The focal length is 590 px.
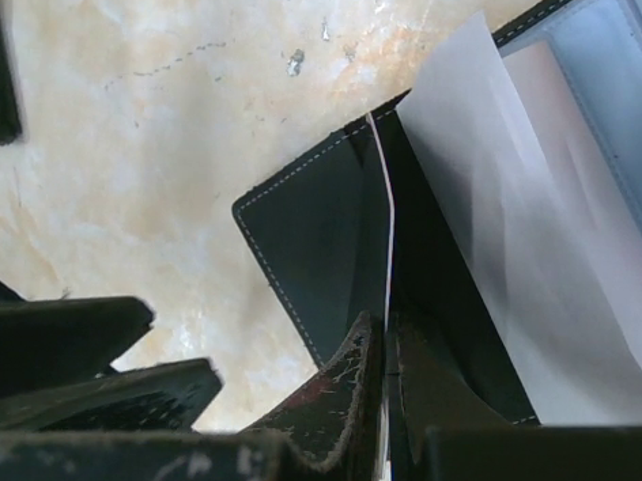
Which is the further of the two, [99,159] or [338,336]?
[99,159]

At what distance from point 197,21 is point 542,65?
0.420 ft

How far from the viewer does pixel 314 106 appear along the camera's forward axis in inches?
7.55

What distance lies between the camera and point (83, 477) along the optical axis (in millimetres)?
34

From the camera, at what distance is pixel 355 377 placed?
9.9 centimetres

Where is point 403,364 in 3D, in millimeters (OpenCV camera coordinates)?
(15, 22, 104)

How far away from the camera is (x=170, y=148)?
0.236 meters

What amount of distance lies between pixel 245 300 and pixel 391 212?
8.7 cm

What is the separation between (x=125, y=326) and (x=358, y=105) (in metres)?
0.104

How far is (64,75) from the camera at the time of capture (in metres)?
0.264

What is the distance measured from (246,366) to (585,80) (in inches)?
6.43

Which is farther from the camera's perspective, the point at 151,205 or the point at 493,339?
the point at 151,205

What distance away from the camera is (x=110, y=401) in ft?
0.505

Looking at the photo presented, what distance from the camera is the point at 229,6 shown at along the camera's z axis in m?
0.204

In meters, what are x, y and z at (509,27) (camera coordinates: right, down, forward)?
(0.049, -0.055, 0.147)

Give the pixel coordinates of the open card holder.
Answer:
[305,238]

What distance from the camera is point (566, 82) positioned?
0.451ft

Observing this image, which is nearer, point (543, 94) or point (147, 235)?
point (543, 94)
